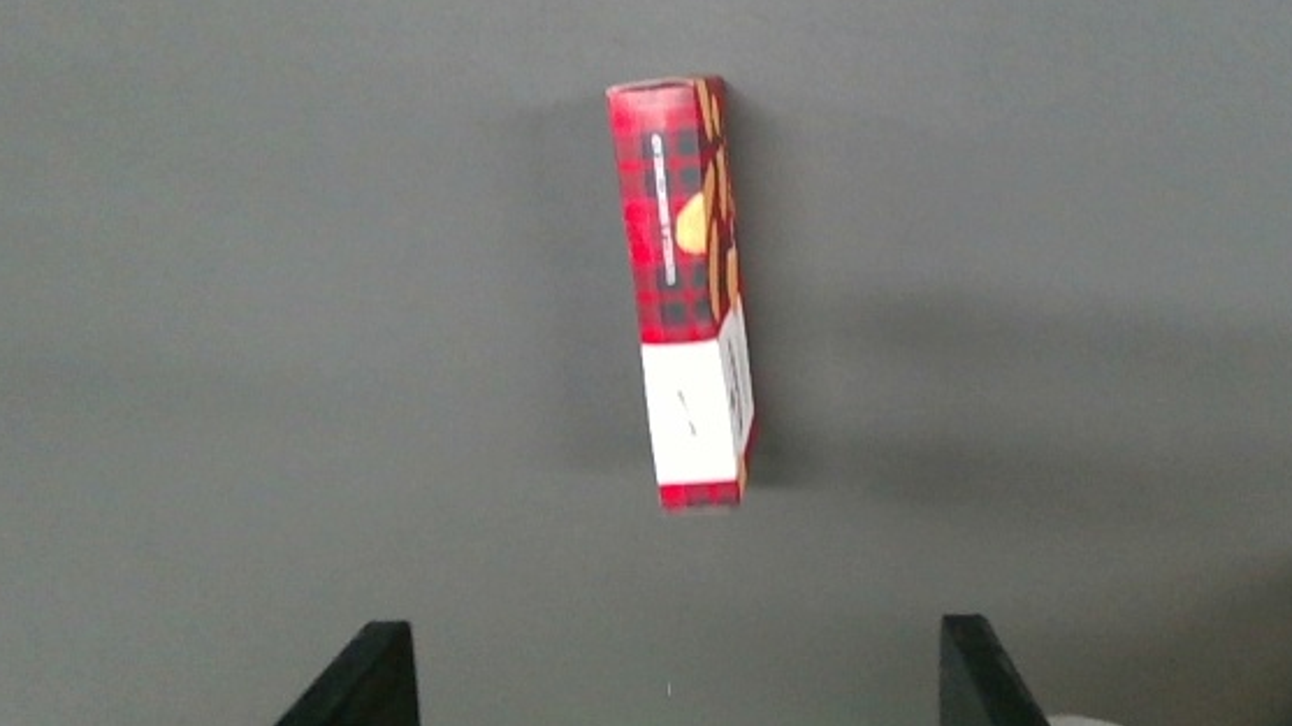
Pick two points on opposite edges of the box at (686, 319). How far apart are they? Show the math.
Real size: about 20.9 cm
Edges: (664, 79), (704, 504)
Size in pixels = sqrt((704 - 664)^2 + (504 - 79)^2) = 427 px
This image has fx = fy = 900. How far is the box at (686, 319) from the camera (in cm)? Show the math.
Distance from the camera = focal length * real size / size in pixels = 900 * 20.9 / 427 = 44.1 cm
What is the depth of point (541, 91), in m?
0.506
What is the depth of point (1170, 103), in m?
0.480
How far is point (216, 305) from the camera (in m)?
0.560
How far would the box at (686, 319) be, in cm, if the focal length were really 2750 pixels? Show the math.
Distance from the camera = focal length * real size / size in pixels = 2750 * 20.9 / 427 = 134.6 cm
